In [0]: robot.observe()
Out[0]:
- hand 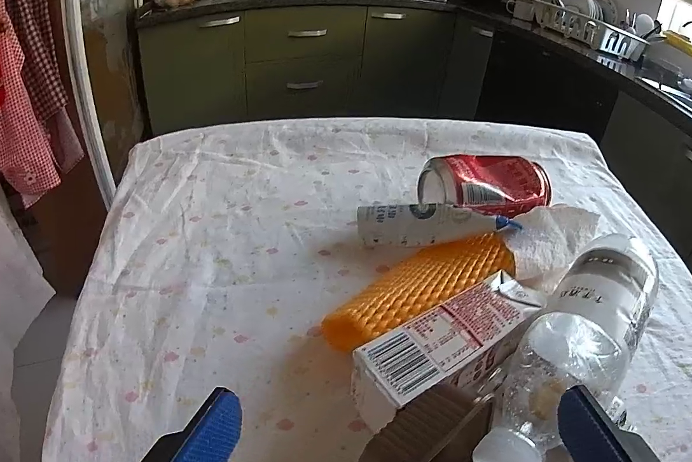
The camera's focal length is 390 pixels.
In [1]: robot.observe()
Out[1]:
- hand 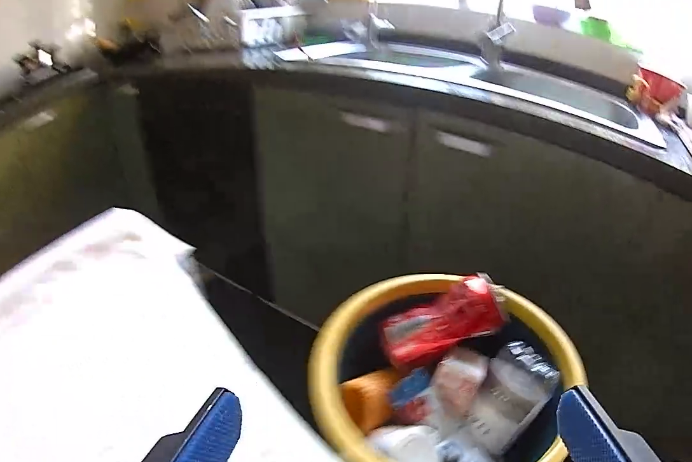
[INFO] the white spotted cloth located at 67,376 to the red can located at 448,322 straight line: 317 mm
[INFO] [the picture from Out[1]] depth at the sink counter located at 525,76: 799 mm
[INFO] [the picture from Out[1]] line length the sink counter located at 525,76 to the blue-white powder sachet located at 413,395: 812 mm
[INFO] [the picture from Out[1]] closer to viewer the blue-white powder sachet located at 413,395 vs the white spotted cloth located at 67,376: The white spotted cloth
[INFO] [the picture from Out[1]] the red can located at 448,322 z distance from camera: 335 mm
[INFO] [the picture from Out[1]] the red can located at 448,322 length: 111 mm
